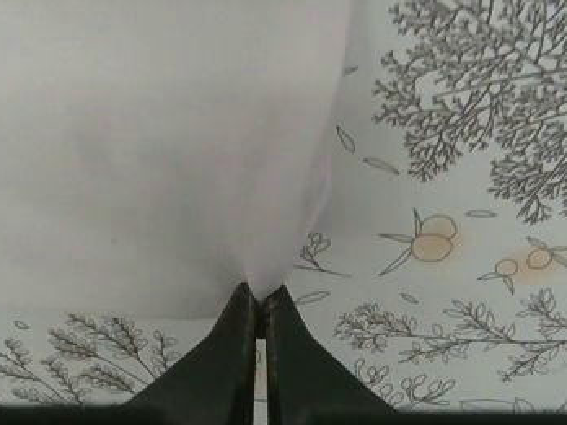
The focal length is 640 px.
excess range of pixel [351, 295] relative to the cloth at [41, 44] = 3.5 centimeters.
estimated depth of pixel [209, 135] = 15.9 centimeters.
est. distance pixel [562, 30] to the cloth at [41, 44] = 12.1 centimeters.
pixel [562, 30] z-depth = 14.7 centimeters.
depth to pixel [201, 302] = 18.5 centimeters.
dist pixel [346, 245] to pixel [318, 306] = 2.2 centimeters.
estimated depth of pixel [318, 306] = 18.6 centimeters.
